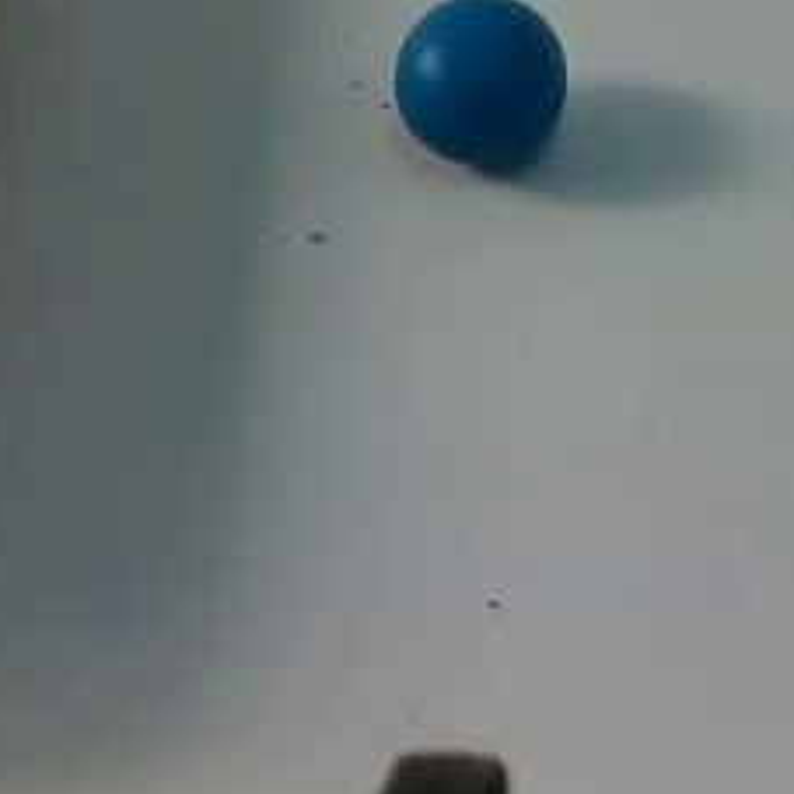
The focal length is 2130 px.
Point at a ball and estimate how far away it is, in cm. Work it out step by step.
Position in the image: (480, 82)
Edges: (400, 46), (562, 111)
Span in the image = √((562 - 400)² + (111 - 46)²) = 175 px
Actual span ≈ 4.2 cm
Depth = focal length · actual span / span in the image = 2130 · 4.2 / 175 = 51.1 cm
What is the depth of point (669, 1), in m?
0.567
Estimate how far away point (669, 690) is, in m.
0.429
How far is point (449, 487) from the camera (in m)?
0.466
